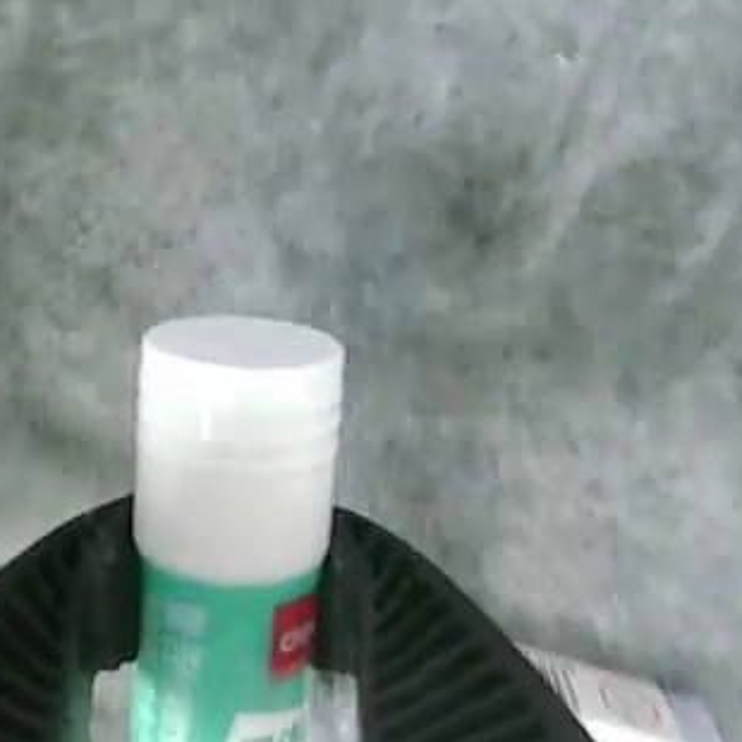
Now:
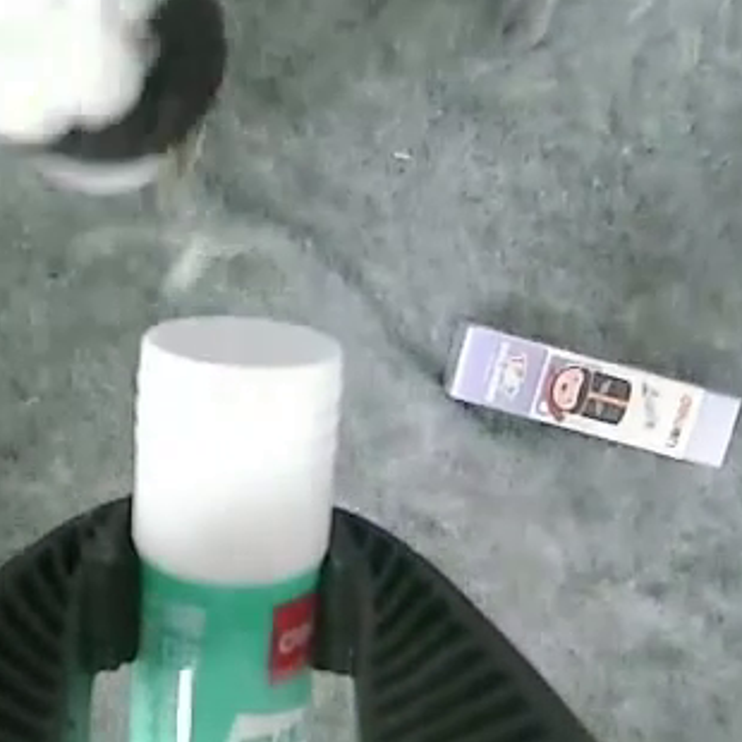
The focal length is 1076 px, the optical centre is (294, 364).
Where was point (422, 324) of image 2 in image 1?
hidden
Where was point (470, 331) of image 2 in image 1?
hidden
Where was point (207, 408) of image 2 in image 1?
moved
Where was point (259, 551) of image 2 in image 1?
moved
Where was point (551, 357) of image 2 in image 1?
hidden
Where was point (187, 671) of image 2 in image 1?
moved
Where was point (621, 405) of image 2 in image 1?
out of view
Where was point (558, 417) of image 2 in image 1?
out of view
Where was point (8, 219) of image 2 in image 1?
out of view
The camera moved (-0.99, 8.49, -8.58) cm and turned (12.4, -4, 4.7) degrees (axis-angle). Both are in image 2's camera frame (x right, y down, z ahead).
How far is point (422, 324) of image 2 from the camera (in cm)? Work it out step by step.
Match in image 1: hidden, so can't triangulate
Estimated depth ~ 24.3 cm
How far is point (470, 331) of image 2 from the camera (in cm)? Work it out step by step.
Match in image 1: hidden, so can't triangulate
Estimated depth ~ 23.3 cm
